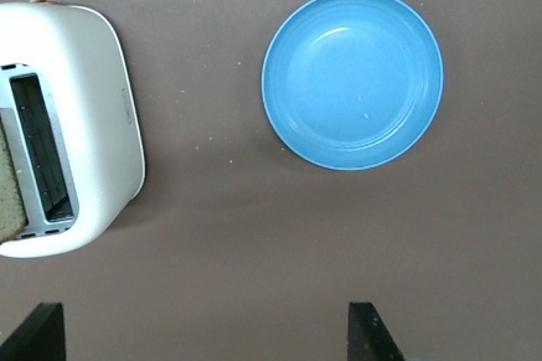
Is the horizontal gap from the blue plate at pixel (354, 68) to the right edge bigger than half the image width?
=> No.
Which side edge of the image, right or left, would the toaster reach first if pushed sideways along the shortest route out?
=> Left.
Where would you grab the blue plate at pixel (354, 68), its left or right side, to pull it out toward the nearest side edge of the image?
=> Right.
